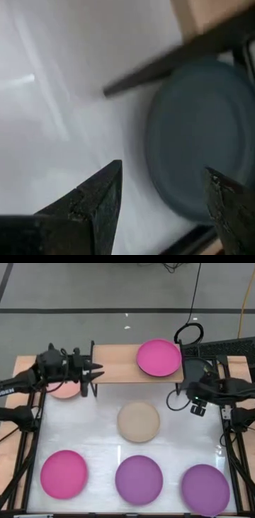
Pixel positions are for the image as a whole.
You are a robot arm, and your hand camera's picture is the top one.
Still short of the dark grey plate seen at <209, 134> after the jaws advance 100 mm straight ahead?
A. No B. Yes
B. Yes
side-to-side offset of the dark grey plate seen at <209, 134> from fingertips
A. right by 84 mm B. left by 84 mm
A. right by 84 mm
